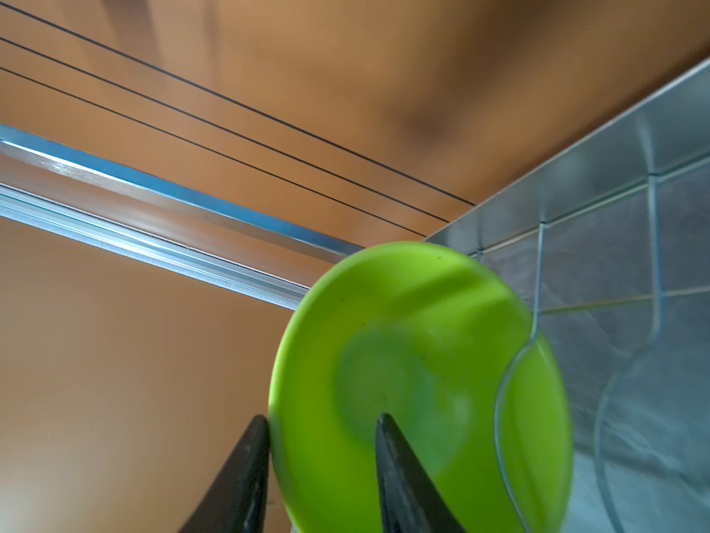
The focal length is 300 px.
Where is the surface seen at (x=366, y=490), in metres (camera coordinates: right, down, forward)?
(0.004, 0.082, 0.120)

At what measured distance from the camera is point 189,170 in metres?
0.329

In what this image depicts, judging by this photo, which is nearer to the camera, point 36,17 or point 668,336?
point 668,336

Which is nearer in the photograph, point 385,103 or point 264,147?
point 385,103

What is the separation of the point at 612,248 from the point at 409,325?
0.342 ft

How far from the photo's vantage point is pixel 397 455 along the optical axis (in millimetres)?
77

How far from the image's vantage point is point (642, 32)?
157 millimetres

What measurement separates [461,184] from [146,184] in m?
0.240

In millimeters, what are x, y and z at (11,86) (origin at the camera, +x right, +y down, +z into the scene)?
(-342, -168, 257)

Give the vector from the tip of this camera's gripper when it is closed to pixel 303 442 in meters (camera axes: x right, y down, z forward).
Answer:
(-0.009, 0.011, 0.012)

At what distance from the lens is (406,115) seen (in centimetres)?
21.8

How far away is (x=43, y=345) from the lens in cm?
46.4

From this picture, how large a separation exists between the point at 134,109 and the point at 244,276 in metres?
0.370

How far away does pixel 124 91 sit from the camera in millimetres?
241

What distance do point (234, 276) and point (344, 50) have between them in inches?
19.40

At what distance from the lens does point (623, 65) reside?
17.1 centimetres

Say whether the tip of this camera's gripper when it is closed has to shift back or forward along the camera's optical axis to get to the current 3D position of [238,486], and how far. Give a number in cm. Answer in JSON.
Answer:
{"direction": "back", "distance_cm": 3.0}

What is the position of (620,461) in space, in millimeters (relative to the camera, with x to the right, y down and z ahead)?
(103, 71, 131)

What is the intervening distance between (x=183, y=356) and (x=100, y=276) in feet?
0.704

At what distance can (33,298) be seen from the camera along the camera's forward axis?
0.475 meters

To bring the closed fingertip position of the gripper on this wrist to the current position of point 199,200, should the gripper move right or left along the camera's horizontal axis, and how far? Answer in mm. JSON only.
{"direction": "left", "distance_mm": 82}

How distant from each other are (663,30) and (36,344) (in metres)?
0.794

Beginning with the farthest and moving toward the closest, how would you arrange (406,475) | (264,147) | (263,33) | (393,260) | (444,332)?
1. (264,147)
2. (263,33)
3. (444,332)
4. (393,260)
5. (406,475)

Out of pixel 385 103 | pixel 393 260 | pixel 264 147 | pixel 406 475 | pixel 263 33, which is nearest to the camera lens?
pixel 406 475

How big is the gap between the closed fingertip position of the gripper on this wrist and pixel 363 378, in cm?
4.8

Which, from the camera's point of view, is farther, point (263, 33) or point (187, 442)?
point (187, 442)

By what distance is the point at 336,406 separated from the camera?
132 millimetres
